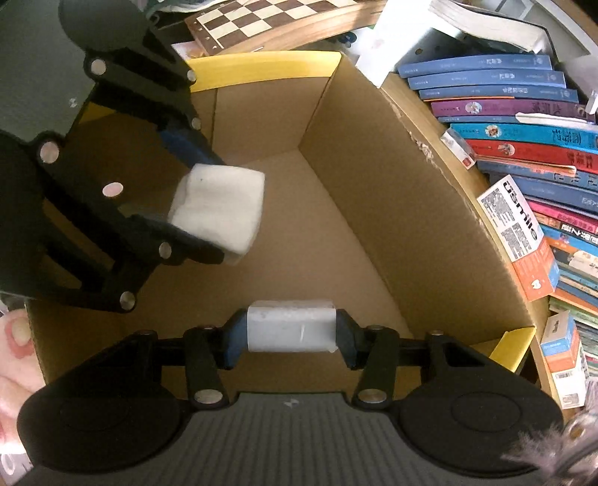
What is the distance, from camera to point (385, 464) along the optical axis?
34 mm

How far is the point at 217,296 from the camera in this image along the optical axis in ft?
0.656

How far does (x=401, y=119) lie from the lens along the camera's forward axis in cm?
15.7

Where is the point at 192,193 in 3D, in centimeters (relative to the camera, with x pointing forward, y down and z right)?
(13.5, -2.8, -5.0)

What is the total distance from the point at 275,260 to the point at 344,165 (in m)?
0.095

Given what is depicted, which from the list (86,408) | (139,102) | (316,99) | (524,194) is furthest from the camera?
(524,194)

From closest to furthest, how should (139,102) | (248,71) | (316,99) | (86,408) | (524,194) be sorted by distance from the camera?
1. (86,408)
2. (139,102)
3. (248,71)
4. (316,99)
5. (524,194)

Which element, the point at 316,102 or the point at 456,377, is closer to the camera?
the point at 456,377

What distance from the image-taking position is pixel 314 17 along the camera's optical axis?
0.249 meters

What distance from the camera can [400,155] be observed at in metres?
0.166

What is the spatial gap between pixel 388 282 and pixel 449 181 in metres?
0.107

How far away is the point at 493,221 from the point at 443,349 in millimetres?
260

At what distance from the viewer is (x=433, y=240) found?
167mm

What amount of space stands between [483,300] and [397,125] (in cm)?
12.4

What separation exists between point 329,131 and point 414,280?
137 mm

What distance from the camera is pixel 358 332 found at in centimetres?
10.6

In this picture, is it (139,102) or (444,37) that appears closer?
(139,102)

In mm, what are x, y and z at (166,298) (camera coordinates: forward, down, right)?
(190, 36, -91)

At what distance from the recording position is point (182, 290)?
0.641ft

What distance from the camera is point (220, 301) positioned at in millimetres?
199

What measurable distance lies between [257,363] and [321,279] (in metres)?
0.084

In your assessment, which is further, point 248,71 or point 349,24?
point 349,24

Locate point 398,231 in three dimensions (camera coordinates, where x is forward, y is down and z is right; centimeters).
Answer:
(19.2, -1.3, 7.9)
